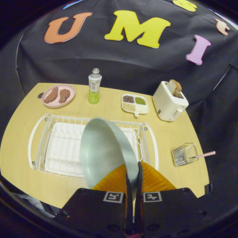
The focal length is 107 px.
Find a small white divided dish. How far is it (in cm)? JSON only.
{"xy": [135, 104], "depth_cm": 62.4}
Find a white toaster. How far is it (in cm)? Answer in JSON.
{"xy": [168, 102], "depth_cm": 52.7}
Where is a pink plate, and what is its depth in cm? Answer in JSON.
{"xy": [58, 95], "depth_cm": 48.6}
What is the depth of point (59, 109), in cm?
43.9
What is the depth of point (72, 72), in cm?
57.6
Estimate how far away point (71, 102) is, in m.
0.497
